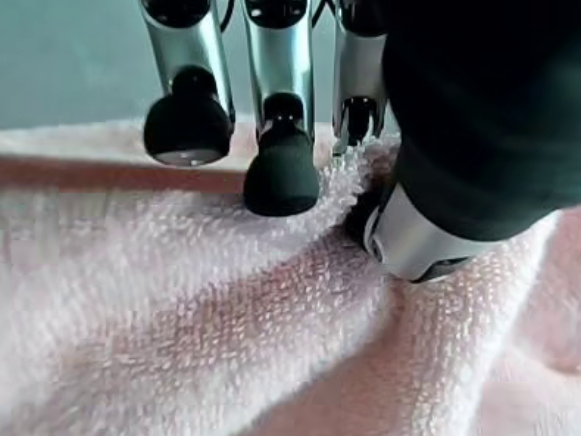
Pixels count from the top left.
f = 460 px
Prompt: Work out whether the spot at pixel (212, 65) or the spot at pixel (405, 164) is the more distant one.
Response: spot at pixel (212, 65)

Prompt: What's the z-distance of the spot at pixel (11, 411) from the camera in centimeters? Leave out the unit.
Response: 14.1

Prompt: Verify: the spot at pixel (380, 164) has smaller depth from the camera than the spot at pixel (465, 254).
Response: no

Prompt: How far into the scene is the spot at pixel (209, 59), counting from the camera in centimeters? Leave out the unit.
Response: 13.3

Prompt: How far does the spot at pixel (11, 411) sit from the spot at pixel (212, 65) in centimeters? Leave out the unit.
Response: 11.2

Prompt: What depth would a depth sensor at the camera report for the spot at pixel (168, 61) in centimeters? Leave out the unit.
Response: 13.1

